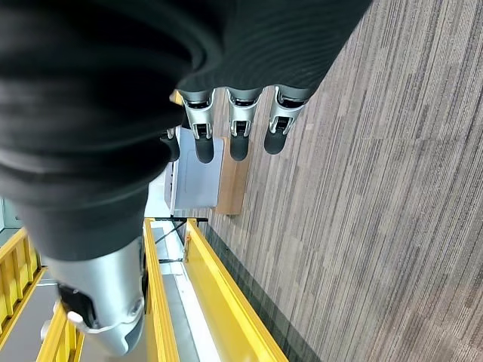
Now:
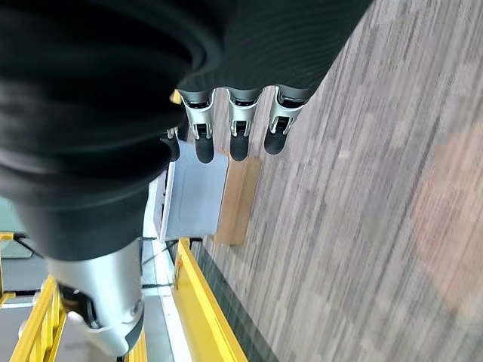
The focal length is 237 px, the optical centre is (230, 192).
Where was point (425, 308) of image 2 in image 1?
[359, 226]
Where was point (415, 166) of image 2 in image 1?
[351, 127]
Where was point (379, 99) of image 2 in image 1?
[329, 81]
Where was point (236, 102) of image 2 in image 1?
on the gripper
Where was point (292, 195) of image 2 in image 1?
[275, 165]
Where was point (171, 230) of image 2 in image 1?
[179, 202]
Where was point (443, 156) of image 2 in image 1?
[367, 117]
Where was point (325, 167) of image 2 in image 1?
[297, 137]
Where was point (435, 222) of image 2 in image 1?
[363, 164]
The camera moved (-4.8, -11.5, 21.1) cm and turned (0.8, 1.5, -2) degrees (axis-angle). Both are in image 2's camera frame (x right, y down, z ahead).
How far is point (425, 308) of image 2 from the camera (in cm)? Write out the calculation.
In image 1: (359, 226)
Lens distortion: small
Corrected for the turn = (359, 226) rotated by (-0.8, -1.5, 2) degrees = (350, 233)
Disparity in x = 350 - 425 = -75 px
Pixels from centre = 350 - 230 = 120 px
Depth = (focal length * move right - pixels from centre * move ahead) / disparity = (237 * (-4.8) - 120 * 21.1) / (-75) = (-1137.6 - 2532) / (-75) = -3669.6 / (-75) = 48.9 cm
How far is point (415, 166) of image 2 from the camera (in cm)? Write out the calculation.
In image 1: (351, 127)
Lens distortion: small
Corrected for the turn = (351, 127) rotated by (-0.8, -1.5, 2) degrees = (345, 135)
Disparity in x = 345 - 415 = -70 px
Pixels from centre = 345 - 230 = 115 px
Depth = (focal length * move right - pixels from centre * move ahead) / disparity = (237 * (-4.8) - 115 * 21.1) / (-70) = (-1137.6 - 2426.5) / (-70) = -3564.1 / (-70) = 50.9 cm
